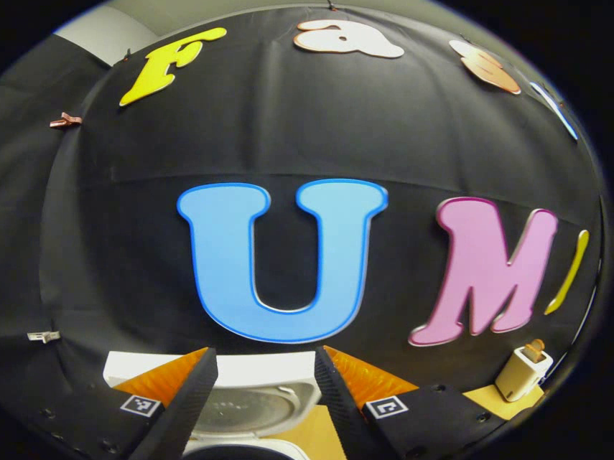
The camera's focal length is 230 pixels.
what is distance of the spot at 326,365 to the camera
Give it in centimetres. The spot at 326,365 sits about 11.1 centimetres away.
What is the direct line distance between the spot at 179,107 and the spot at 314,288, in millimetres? Looks like 459 millimetres.
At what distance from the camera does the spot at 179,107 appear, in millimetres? 338 millimetres, roughly.
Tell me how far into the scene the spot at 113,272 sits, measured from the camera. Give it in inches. The spot at 113,272 sits about 15.2 inches away.
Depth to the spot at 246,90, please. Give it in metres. Approximately 0.330 metres.
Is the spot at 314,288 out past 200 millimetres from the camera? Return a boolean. true
